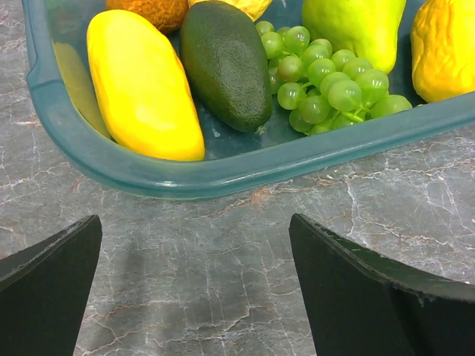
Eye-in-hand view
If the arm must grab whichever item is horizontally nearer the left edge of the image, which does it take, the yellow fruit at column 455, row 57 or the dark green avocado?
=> the dark green avocado
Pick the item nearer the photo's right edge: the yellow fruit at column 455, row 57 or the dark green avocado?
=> the yellow fruit
